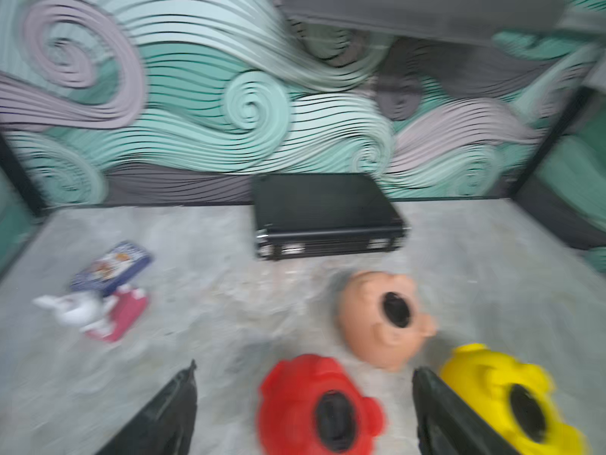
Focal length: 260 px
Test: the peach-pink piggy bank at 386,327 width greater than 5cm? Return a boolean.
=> True
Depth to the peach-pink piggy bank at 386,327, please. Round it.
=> 29cm.
